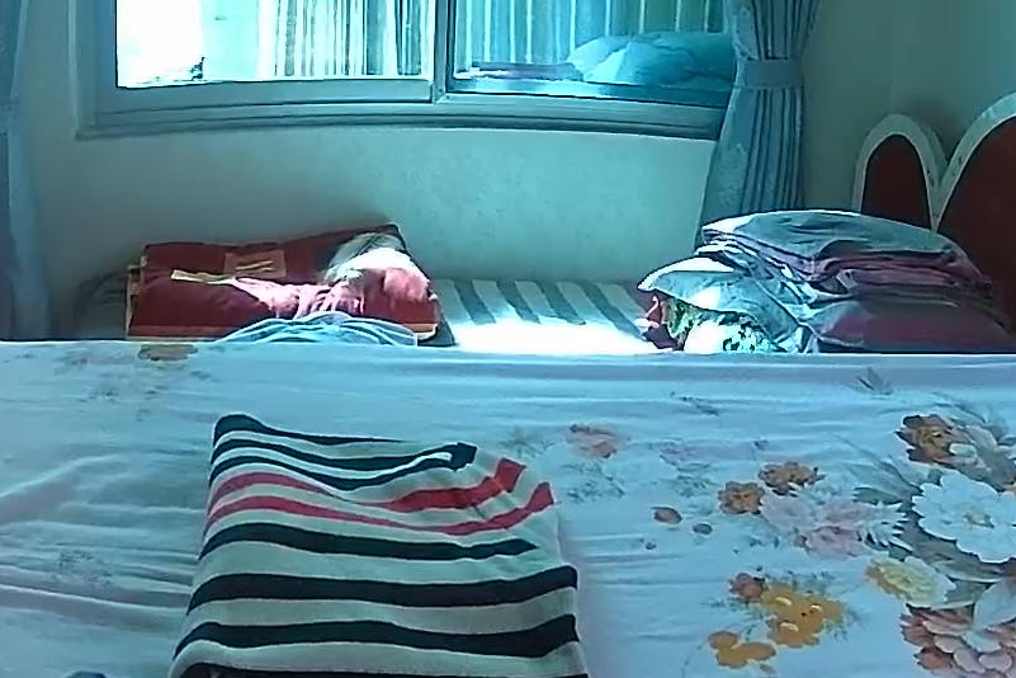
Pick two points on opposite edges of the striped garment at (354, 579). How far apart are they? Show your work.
Real size: about 20.8 cm
Opposite edges: (200, 560), (574, 608)
Size in the image = sqrt((574 - 200)^2 + (608 - 560)^2) = 377 px
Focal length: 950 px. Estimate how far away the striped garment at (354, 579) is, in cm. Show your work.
Distance = focal length * real size / size in the image = 950 * 20.8 / 377 = 52.4 cm
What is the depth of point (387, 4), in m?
2.166
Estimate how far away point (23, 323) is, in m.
2.088
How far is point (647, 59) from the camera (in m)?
2.307
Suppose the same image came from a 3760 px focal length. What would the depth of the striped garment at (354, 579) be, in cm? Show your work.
Distance = focal length * real size / size in the image = 3760 * 20.8 / 377 = 207.4 cm
